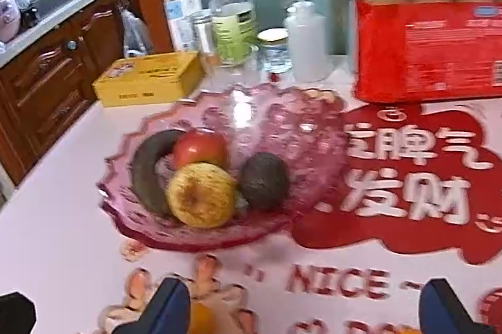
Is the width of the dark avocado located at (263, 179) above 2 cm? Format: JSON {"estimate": true}
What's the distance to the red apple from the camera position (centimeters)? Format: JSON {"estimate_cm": 43.8}
